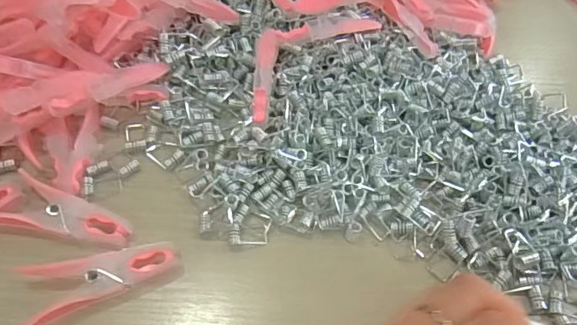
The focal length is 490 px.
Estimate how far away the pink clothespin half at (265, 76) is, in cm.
33.1
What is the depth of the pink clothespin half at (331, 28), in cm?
34.4
